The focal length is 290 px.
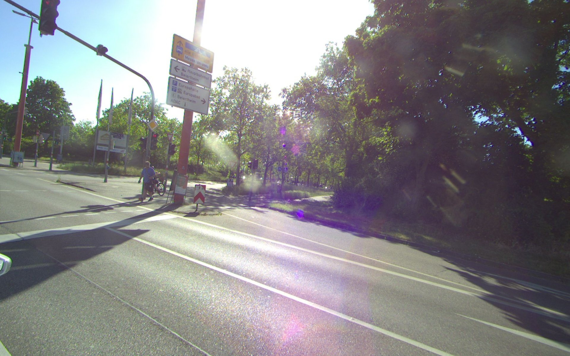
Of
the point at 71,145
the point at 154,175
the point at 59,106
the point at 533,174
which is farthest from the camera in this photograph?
the point at 71,145

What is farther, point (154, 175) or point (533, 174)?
point (533, 174)

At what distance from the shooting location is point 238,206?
16811mm

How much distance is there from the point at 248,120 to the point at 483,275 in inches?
1277

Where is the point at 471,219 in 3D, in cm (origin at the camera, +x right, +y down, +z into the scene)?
(762, 131, 1205)

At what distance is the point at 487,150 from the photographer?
1484 centimetres

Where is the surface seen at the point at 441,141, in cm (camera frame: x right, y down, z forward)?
(627, -171, 1184)

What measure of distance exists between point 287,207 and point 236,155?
1970 cm

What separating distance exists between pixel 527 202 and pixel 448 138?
413cm

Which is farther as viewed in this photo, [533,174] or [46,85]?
[46,85]

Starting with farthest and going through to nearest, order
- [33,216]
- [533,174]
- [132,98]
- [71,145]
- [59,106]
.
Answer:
[71,145]
[59,106]
[132,98]
[533,174]
[33,216]

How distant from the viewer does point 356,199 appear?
16.7 meters

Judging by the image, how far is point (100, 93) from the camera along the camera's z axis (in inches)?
1305

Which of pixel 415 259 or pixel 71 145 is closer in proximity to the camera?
pixel 415 259

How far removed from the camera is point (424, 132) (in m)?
11.6

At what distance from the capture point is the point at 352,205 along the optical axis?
55.2 feet

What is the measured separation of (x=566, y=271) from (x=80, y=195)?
57.0 ft

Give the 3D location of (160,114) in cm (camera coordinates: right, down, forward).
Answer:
(-1711, -934, 3975)

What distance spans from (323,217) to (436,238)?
4.99 meters

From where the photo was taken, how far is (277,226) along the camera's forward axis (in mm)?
10905

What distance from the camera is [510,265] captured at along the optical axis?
8543mm

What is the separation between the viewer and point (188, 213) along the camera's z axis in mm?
11196

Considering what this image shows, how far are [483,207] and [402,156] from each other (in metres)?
3.89
